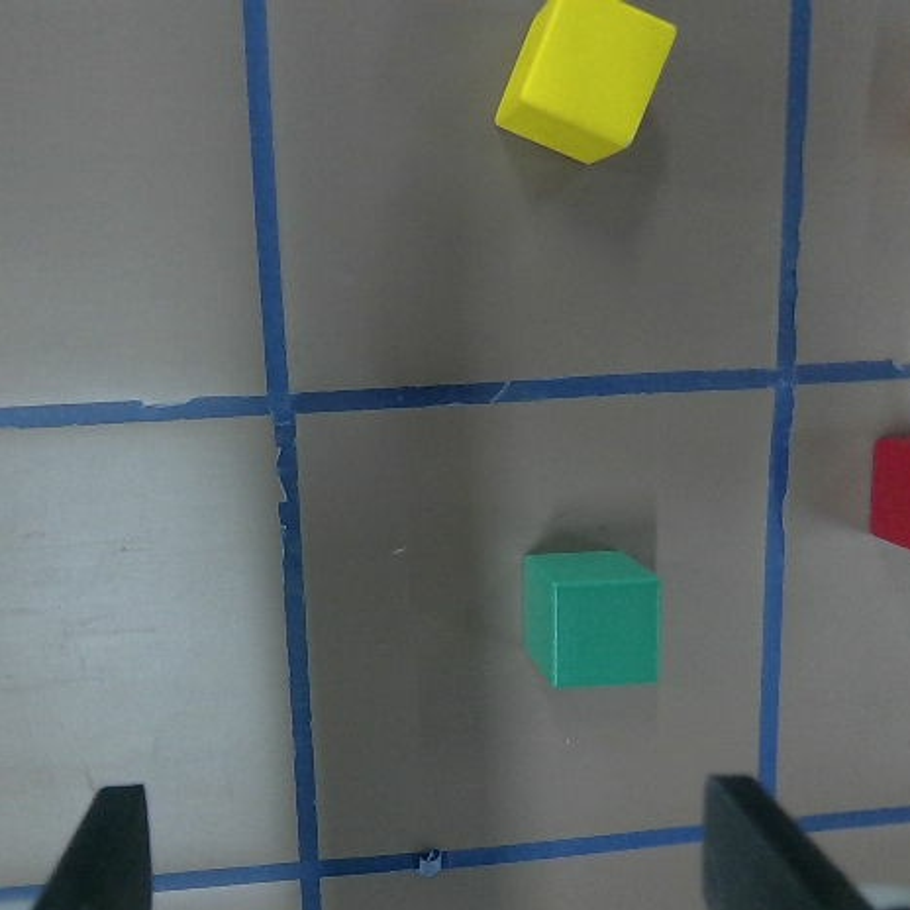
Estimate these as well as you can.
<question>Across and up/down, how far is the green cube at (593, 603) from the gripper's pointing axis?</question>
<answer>Right 9.3 cm and down 2.6 cm.</answer>
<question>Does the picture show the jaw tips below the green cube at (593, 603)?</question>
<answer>Yes.</answer>
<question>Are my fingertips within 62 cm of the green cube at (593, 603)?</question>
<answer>Yes.</answer>
